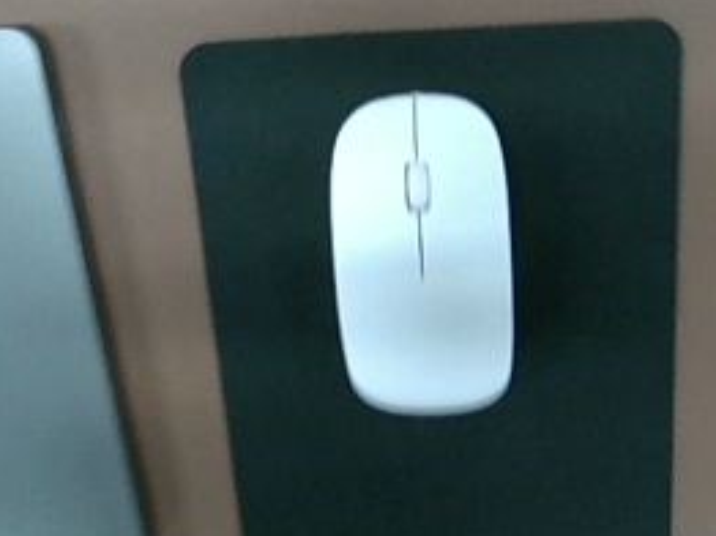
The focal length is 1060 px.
### How far back from the lens is the mouse? Measure in millimeters. Digits only.
348

### Please, the length of the mouse? Measure in millimeters. Digits only.
113

### I'm about to grab the mouse. How wide is it? Measure in millimeters. Digits only.
58

